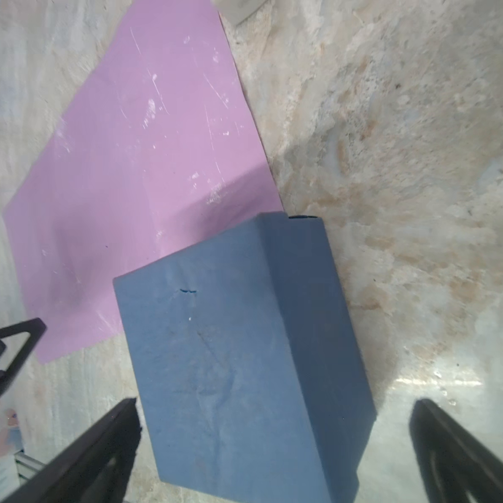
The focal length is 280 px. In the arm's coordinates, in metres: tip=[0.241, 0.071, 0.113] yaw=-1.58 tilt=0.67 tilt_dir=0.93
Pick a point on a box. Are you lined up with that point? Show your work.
Box: at (226, 372)
Spot straight below the gripper: (329, 357)
Gap right in the picture: about -0.048 m
Gap up in the picture: about -0.010 m
Picture right, in the arm's axes = (cos(yaw), sin(yaw)) = (cos(-1.58), sin(-1.58)) = (-0.009, -1.000)
Picture up, in the arm's axes = (-sin(yaw), cos(yaw)) = (1.000, -0.009)
Move = gap right * picture right + gap up * picture up = -0.048 * (-0.009, -1.000) + (-0.010) * (1.000, -0.009) = (-0.010, 0.048) m
New position = tip + move = (0.241, 0.071) + (-0.010, 0.048) = (0.231, 0.119) m
Length of the move = sqrt((-0.010)^2 + 0.048^2) = 0.049 m
Lined up (within 0.02 m)? 0.049 >= 0.02, so no
